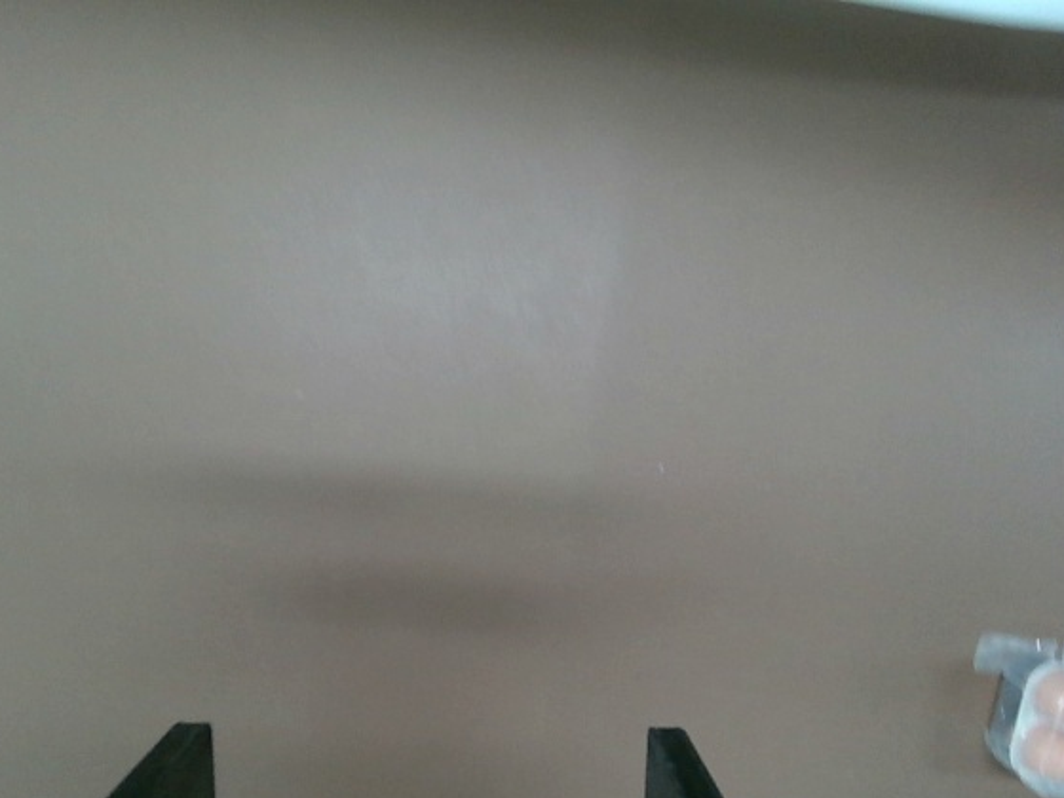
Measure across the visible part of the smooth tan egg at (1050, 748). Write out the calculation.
Real size ≈ 3.8 cm
Endpoints: (1050, 728), (1050, 778)
Size in the image = 778 - 728 = 50 px
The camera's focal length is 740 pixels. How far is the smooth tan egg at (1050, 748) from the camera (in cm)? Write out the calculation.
Depth = focal length · real size / size in the image = 740 · 3.8 / 50 = 56.2 cm
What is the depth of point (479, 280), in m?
0.542
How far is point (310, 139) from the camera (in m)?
0.522
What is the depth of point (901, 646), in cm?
60.1
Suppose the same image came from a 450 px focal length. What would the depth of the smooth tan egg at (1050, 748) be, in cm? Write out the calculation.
Depth = focal length · real size / size in the image = 450 · 3.8 / 50 = 34.2 cm
